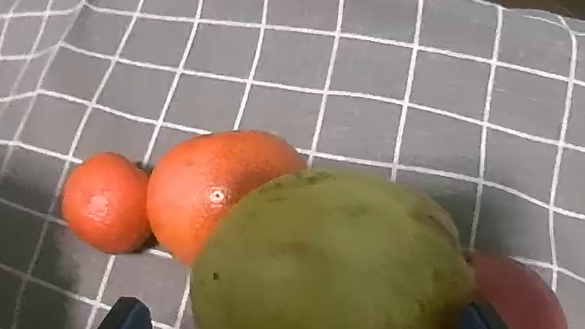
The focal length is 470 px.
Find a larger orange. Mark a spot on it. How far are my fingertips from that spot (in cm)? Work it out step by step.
Where the fingertips would meet: at (308, 314), depth ≈ 12.9 cm
Larger orange: at (203, 175), depth ≈ 16.1 cm
Ahead = object depth - fingertip depth = 16.1 - 12.9 = 3.2 cm
Right of the fingertips ≈ -3.6 cm
Down from the fingertips ≈ -4.0 cm
Straight-line distance = sqrt(ahead^2 + right^2 + down^2) = sqrt(3.2^2 + (-3.6)^2 + (-4.0)^2) = 6.3 cm
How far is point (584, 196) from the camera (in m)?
0.200
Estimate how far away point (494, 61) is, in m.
0.213
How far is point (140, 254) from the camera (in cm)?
21.1
